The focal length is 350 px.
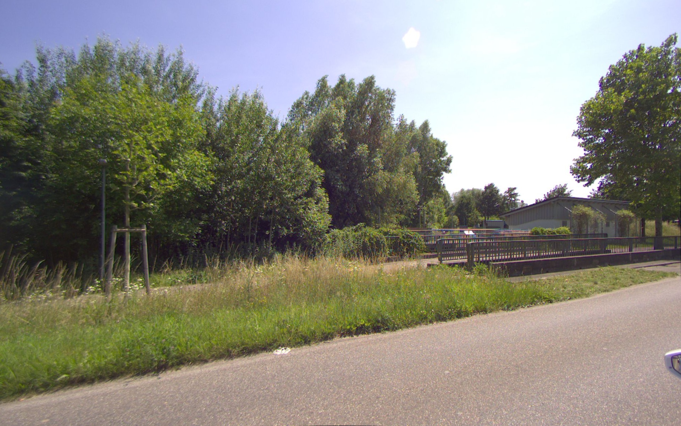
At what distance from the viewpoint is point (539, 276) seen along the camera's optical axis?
9421mm

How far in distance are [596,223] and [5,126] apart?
44.9m

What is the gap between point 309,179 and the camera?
20.6 metres

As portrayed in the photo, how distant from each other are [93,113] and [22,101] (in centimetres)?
507

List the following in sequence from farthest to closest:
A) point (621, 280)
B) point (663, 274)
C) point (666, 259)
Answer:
point (666, 259), point (663, 274), point (621, 280)

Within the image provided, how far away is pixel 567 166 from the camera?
26.9 m

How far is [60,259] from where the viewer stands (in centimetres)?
1635

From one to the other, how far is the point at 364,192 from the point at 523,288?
69.4ft

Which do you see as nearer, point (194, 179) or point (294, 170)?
point (194, 179)

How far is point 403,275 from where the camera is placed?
27.4 ft

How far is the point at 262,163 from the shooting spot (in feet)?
54.4

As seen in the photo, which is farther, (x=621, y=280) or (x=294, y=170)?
(x=294, y=170)

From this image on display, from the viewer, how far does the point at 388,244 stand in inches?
808

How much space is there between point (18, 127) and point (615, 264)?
2227 cm

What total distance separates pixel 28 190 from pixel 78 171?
8.94 feet

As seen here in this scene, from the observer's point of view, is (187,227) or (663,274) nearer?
(663,274)

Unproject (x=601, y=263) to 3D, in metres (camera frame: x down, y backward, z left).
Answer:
(1.53, -11.63, -8.60)

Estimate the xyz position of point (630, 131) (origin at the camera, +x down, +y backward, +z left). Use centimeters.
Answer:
(-541, -2356, -1940)

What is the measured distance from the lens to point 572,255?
11.7m

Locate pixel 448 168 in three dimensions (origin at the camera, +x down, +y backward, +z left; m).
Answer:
(-6.21, -48.46, -14.58)

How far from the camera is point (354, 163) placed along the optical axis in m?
28.3

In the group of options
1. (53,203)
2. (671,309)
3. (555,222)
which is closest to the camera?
(671,309)

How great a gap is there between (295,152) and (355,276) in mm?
15136
